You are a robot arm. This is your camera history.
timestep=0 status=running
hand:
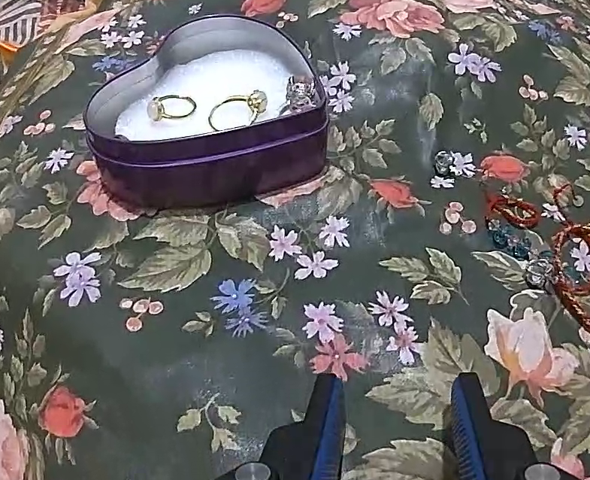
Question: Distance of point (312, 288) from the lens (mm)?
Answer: about 154 millimeters

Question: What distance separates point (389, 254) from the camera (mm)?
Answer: about 163 millimeters

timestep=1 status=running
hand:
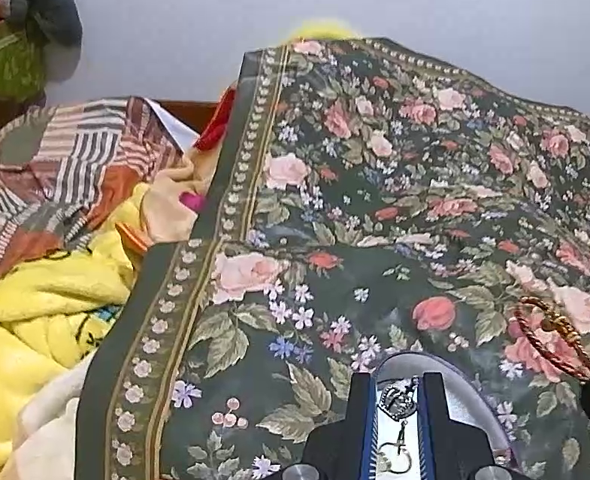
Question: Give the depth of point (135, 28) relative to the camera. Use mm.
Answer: about 1357 millimeters

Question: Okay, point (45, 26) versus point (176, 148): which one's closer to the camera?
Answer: point (176, 148)

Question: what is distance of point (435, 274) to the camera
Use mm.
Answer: about 317 millimeters

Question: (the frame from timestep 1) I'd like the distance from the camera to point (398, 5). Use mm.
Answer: about 1279 millimeters

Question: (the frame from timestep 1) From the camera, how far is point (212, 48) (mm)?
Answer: about 1400 millimeters

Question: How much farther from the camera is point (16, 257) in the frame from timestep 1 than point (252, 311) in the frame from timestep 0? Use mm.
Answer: 414 millimeters

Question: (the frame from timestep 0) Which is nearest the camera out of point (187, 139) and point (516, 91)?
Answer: point (187, 139)

